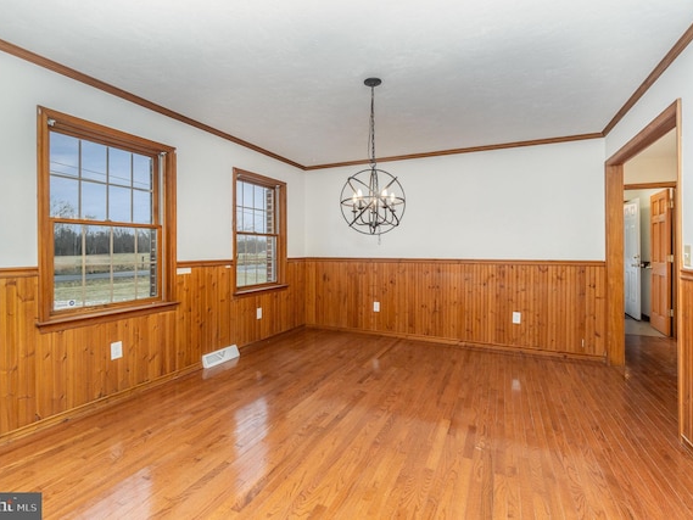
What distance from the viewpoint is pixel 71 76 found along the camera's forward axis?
2.65 m

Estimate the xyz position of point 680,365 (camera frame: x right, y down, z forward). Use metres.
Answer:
(2.14, 0.68, 2.34)

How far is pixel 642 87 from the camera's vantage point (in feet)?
9.23

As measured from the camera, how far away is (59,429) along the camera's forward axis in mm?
2502

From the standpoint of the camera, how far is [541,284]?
4.27 m

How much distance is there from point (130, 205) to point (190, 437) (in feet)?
6.69

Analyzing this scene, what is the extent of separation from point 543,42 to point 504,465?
256 cm

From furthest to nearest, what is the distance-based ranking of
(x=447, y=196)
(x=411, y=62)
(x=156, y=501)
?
(x=447, y=196)
(x=411, y=62)
(x=156, y=501)

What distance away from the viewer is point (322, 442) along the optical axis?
233cm

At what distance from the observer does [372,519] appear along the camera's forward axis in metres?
1.67

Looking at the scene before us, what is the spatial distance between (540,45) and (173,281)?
347cm

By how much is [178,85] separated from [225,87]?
37 cm

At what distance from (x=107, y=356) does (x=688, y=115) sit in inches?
171

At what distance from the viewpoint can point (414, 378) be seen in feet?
11.4

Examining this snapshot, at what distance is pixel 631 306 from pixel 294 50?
680 centimetres

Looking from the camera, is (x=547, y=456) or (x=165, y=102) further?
(x=165, y=102)

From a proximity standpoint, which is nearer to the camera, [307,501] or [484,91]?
[307,501]

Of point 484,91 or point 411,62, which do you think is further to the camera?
point 484,91

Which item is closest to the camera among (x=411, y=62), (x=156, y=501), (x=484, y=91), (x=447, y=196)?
(x=156, y=501)

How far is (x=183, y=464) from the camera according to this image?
2.09 metres

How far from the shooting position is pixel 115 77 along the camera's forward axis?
2.74 metres

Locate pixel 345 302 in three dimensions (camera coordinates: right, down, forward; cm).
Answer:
(-2, 63, 539)

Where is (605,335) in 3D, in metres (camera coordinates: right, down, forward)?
(2.81, 0.82, 3.95)
